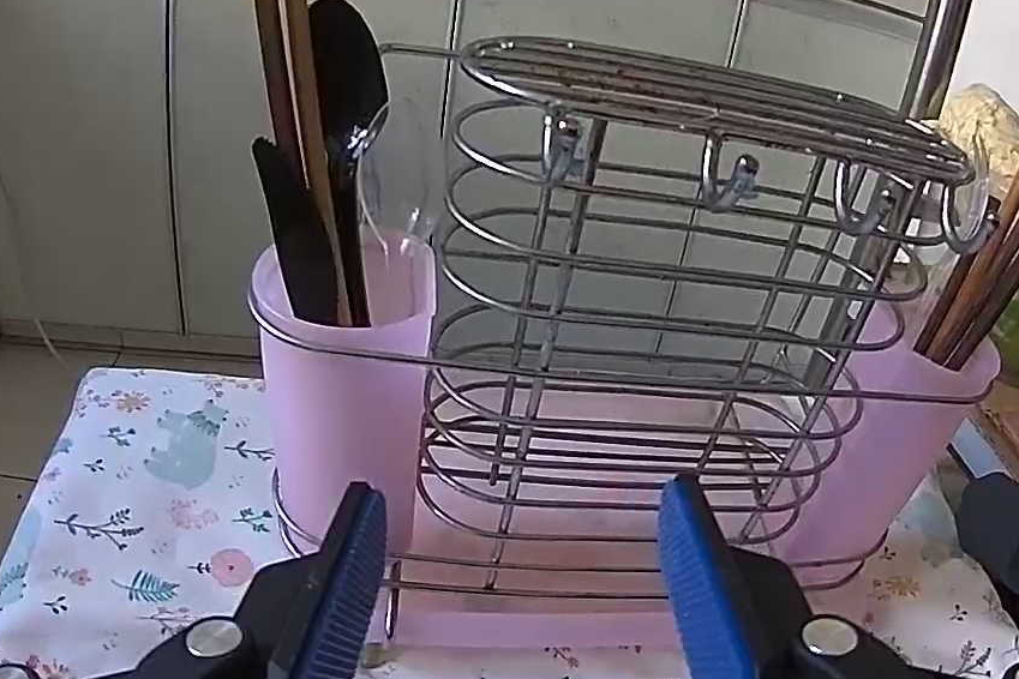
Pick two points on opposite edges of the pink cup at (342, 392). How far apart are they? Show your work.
True size ≈ 5.1 cm
Opposite edges: (265, 387), (423, 399)
Size in the image = √((423 - 265)² + (399 - 387)²) = 158 px
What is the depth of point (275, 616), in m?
0.082
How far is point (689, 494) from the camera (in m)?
0.114
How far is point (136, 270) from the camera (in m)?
1.038
